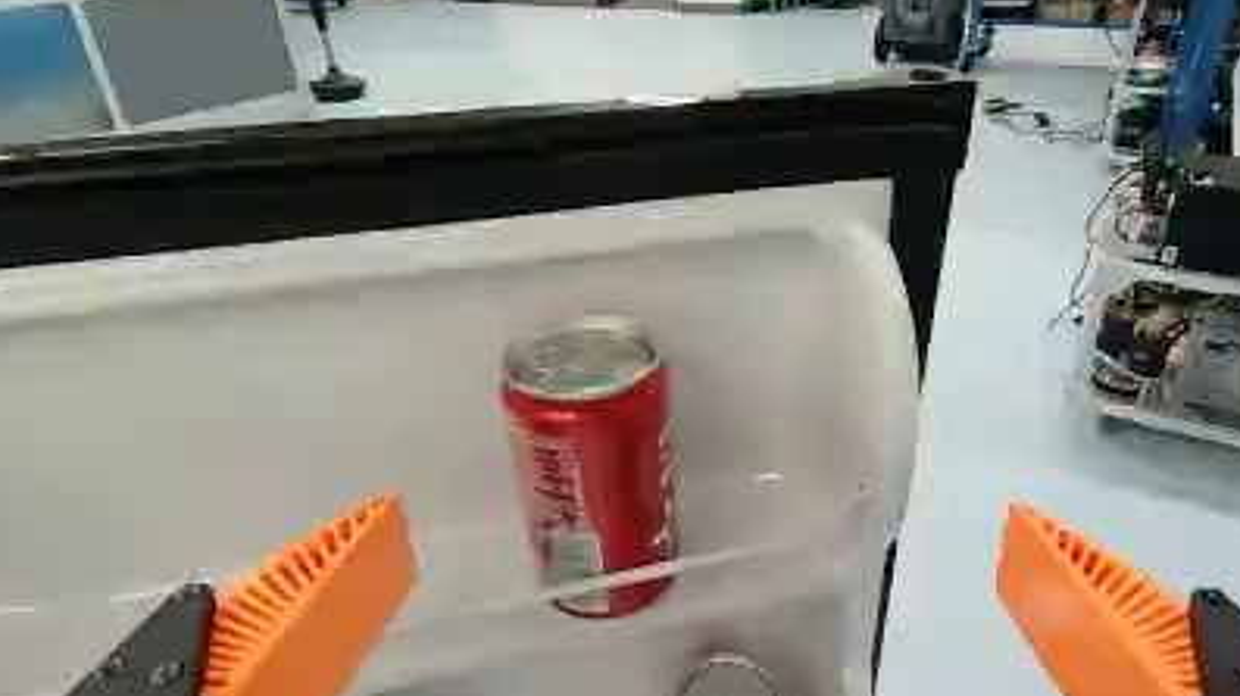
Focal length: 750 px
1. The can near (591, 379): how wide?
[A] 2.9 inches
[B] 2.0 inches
B
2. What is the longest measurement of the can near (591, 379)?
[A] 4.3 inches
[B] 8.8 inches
A
